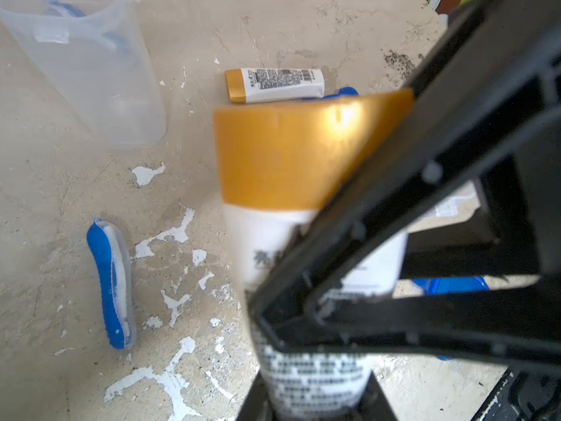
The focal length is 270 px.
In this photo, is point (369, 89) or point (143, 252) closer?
point (143, 252)

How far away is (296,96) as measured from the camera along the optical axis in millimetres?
343

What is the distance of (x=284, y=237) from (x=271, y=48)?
388 mm

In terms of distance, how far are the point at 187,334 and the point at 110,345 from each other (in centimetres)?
5.9

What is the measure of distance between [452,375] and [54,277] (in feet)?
1.273

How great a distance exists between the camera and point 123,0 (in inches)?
7.58

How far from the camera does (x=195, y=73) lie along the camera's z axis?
13.79 inches

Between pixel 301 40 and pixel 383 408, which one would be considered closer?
pixel 383 408

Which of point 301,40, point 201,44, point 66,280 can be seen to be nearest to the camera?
point 66,280

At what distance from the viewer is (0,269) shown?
0.843ft

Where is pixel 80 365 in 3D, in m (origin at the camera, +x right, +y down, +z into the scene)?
(-0.157, 0.116, 0.240)

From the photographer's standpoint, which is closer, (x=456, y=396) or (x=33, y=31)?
(x=33, y=31)

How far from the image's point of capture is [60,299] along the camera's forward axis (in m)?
0.254

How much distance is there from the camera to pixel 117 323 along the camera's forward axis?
9.40 inches

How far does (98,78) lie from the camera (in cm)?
21.7

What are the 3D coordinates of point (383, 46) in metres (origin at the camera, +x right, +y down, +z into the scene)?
(0.166, -0.243, 0.418)

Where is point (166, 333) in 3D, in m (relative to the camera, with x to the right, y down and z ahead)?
(-0.097, 0.101, 0.254)

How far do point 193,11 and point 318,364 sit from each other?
1.452ft

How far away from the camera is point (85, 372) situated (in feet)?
0.782

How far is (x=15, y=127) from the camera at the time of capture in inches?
11.76

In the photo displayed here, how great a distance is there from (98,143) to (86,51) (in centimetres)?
12.8

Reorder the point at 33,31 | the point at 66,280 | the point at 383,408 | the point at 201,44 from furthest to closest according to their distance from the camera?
the point at 201,44 → the point at 66,280 → the point at 33,31 → the point at 383,408

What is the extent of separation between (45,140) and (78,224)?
3.59 inches
